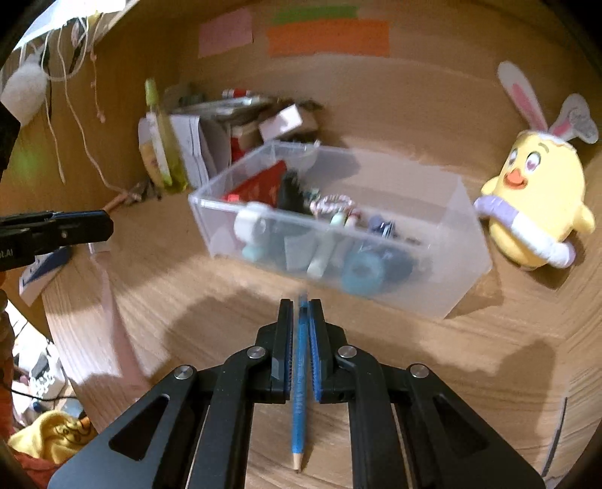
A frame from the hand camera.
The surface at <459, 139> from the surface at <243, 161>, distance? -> 12.6 inches
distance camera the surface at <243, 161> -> 10.0 inches
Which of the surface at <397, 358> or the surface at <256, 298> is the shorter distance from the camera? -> The surface at <397, 358>
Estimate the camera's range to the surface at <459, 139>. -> 10.3 inches
